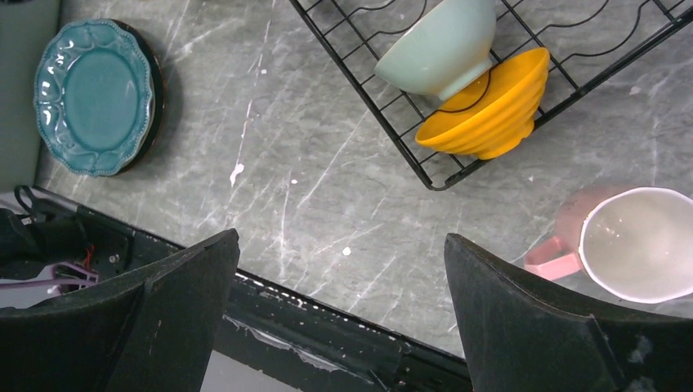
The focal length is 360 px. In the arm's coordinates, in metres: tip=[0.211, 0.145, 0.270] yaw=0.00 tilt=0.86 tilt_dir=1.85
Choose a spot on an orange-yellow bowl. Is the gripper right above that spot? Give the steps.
Orange-yellow bowl: pixel (482, 131)
Going straight down, the gripper lands at: (419, 200)
Gap right in the image ≈ 0.061 m
Gap up in the image ≈ 0.061 m
Image right, in the arm's axes = (cos(yaw), sin(yaw)) = (cos(0.00), sin(0.00)) = (1.000, 0.000)
Image up, in the arm's axes = (-sin(yaw), cos(yaw)) = (0.000, 1.000)
Move = gap right × image right + gap up × image up = 0.061 × (1.000, 0.000) + 0.061 × (0.000, 1.000) = (0.061, 0.061) m
Target = tip + move = (0.211, 0.145) + (0.061, 0.061) = (0.272, 0.206) m
Distance to move = √(0.061² + 0.061²) = 0.086 m
Lined up (within 0.02 m)? 0.086 ≥ 0.02, so no
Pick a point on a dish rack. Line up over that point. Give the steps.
Dish rack: pixel (357, 28)
Going straight down, the gripper lands at: (419, 200)
Gap right in the image ≈ -0.072 m
Gap up in the image ≈ 0.197 m
Image right, in the arm's axes = (cos(yaw), sin(yaw)) = (cos(0.00), sin(0.00)) = (1.000, 0.000)
Image up, in the arm's axes = (-sin(yaw), cos(yaw)) = (0.000, 1.000)
Move = gap right × image right + gap up × image up = -0.072 × (1.000, 0.000) + 0.197 × (0.000, 1.000) = (-0.072, 0.197) m
Target = tip + move = (0.211, 0.145) + (-0.072, 0.197) = (0.139, 0.342) m
Distance to move = √((-0.072)² + 0.197²) = 0.210 m
Lined up already (within 0.02 m)? 0.210 ≥ 0.02, so no
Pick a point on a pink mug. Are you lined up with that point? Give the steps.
Pink mug: pixel (622, 240)
Going straight down, the gripper lands at: (419, 200)
Gap right in the image ≈ 0.192 m
Gap up in the image ≈ -0.034 m
Image right, in the arm's axes = (cos(yaw), sin(yaw)) = (cos(0.00), sin(0.00)) = (1.000, 0.000)
Image up, in the arm's axes = (-sin(yaw), cos(yaw)) = (0.000, 1.000)
Move = gap right × image right + gap up × image up = 0.192 × (1.000, 0.000) + (-0.034) × (0.000, 1.000) = (0.192, -0.034) m
Target = tip + move = (0.211, 0.145) + (0.192, -0.034) = (0.403, 0.111) m
Distance to move = √(0.192² + (-0.034)²) = 0.195 m
Lined up (within 0.02 m)? 0.195 ≥ 0.02, so no
